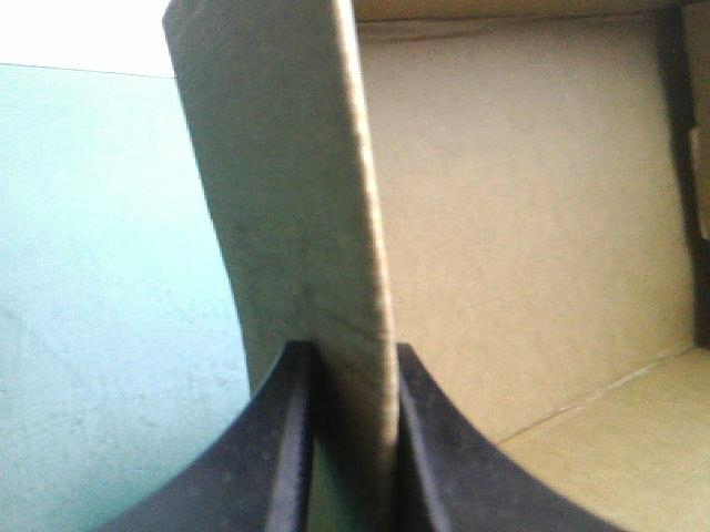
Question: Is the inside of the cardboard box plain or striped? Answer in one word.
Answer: Plain

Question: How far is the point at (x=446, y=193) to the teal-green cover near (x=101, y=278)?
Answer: 299 mm

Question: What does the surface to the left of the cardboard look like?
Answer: It is a flat, pale teal surface.

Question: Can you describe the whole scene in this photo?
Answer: An open brown cardboard box fills the right side of the view, with one of its walls or flaps rising close to the camera in the middle. To the left is a pale teal surface with a bright white area beyond it. Dark, blurry gripper fingers reach in from the bottom edge.

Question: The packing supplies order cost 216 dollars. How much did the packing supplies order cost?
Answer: The packing supplies order cost 216 dollars.

